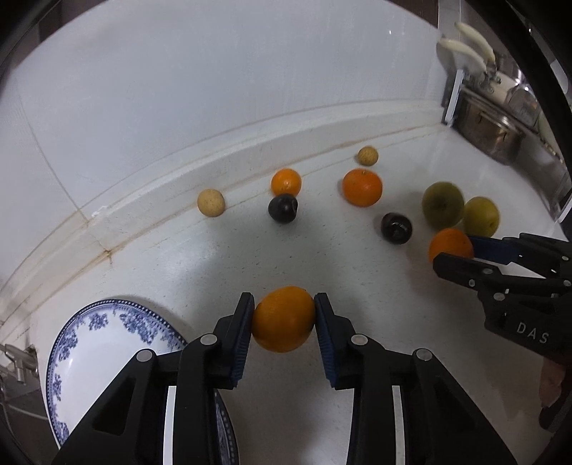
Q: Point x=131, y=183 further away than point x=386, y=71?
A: no
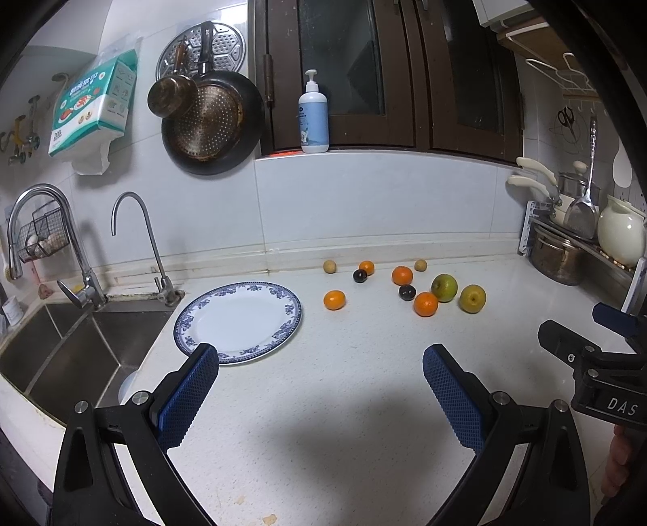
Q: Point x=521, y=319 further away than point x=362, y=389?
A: yes
